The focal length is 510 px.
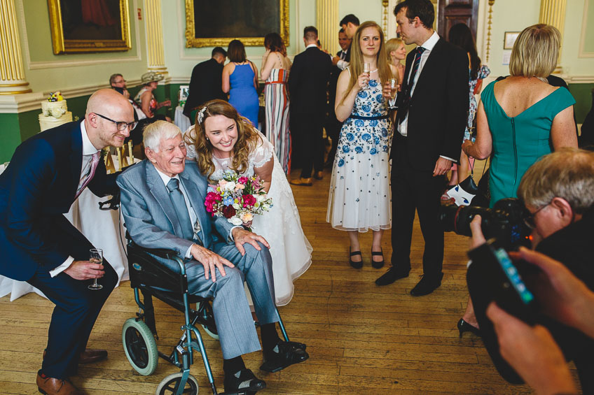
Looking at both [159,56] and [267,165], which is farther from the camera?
[159,56]

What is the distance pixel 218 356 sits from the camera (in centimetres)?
278

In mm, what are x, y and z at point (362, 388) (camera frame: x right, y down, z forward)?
(314, 917, 2453)

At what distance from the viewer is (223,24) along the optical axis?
8.16m

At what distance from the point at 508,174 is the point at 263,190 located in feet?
4.19

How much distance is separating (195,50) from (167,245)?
668 centimetres

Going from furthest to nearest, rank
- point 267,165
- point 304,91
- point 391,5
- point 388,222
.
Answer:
point 391,5
point 304,91
point 388,222
point 267,165

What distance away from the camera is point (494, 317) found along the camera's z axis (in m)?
1.25

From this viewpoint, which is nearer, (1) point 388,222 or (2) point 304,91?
(1) point 388,222

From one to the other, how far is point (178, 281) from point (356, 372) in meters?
1.03

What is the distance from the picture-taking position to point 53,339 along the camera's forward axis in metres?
2.35

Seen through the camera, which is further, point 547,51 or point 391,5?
point 391,5

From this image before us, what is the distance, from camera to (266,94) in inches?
248

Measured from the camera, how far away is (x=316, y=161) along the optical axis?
6625mm

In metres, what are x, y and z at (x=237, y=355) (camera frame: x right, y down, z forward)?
(-0.26, 0.71, 2.28)

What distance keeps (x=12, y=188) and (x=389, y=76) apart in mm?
2450

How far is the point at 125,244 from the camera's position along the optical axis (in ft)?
12.1

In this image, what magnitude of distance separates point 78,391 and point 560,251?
7.16 ft

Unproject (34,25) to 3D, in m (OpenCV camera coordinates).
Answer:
(-2.67, -1.75, 5.20)

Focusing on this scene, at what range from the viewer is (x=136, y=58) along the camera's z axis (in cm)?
761

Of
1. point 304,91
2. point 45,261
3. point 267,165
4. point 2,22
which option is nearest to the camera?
point 45,261

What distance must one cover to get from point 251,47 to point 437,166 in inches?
231

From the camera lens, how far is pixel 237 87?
630 centimetres
